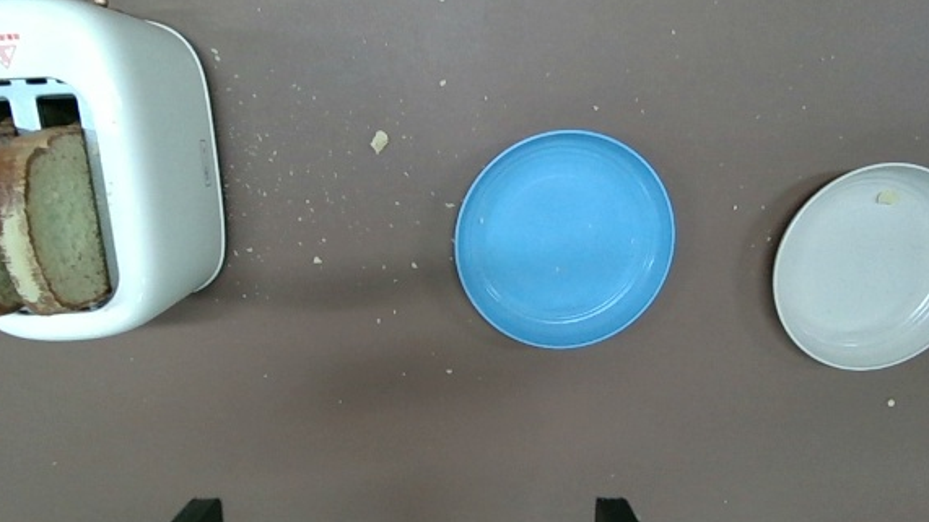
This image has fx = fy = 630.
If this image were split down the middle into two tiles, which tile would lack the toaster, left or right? right
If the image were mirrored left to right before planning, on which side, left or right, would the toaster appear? right
